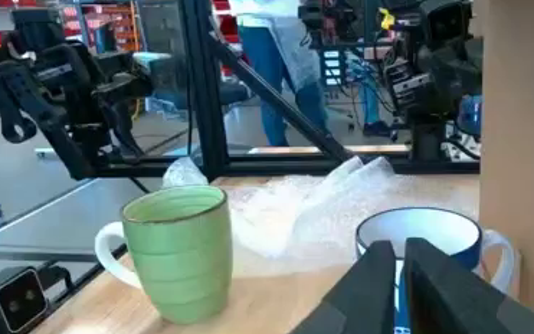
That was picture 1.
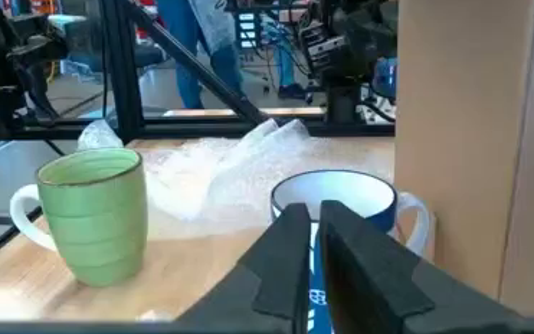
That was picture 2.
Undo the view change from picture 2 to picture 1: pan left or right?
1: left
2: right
2
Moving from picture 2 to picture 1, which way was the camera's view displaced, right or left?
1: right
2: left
2
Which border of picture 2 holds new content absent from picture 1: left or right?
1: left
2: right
2
